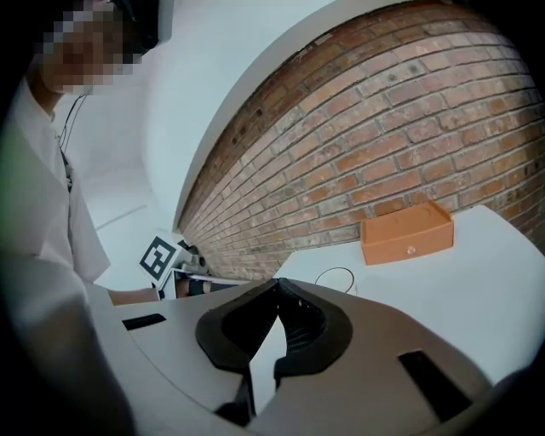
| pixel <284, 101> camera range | 37.3 centimeters |
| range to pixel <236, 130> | 53.6 centimeters |
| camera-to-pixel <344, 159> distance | 36.0 centimeters |
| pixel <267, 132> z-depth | 46.0 centimeters |
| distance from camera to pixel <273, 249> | 72.1 centimeters |
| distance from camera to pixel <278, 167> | 50.1 centimeters |
